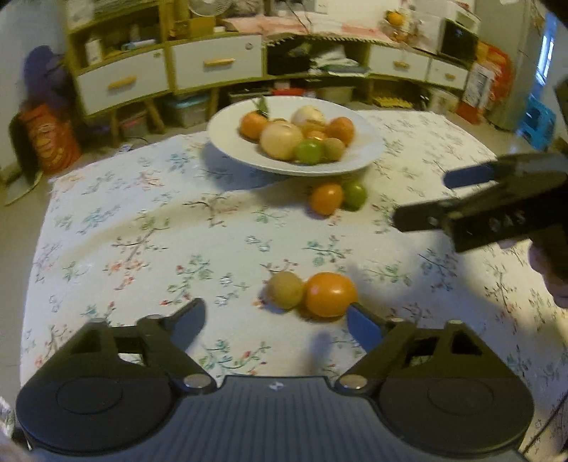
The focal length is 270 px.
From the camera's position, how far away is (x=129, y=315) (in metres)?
0.178

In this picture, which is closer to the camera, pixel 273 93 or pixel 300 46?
pixel 300 46

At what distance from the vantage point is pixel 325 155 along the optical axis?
276mm

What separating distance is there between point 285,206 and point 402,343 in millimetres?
203

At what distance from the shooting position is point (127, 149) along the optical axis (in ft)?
3.081

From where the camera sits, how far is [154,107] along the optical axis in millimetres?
927

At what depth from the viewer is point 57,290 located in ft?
0.597

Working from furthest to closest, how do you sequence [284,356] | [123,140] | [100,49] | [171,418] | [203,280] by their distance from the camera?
[123,140], [100,49], [203,280], [284,356], [171,418]

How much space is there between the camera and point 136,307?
0.183 m

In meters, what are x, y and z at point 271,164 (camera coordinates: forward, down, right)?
(0.268, -0.082, -0.005)

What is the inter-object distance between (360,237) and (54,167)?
131.3cm

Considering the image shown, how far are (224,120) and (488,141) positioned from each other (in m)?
1.811

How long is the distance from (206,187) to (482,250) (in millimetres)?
310

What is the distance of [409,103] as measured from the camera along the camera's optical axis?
132.0 cm

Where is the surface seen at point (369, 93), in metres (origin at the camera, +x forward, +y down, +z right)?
(1.237, -0.831, 0.518)

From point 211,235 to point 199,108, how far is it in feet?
3.333

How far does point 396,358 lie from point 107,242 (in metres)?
0.251

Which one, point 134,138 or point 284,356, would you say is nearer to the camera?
point 284,356

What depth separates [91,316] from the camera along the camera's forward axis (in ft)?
0.565

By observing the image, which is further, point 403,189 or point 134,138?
point 134,138

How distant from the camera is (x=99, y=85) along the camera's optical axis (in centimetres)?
70.9

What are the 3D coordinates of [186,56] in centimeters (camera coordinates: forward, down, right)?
(78.8, -71.6, -34.5)

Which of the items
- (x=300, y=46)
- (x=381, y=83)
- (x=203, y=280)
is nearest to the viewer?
(x=203, y=280)
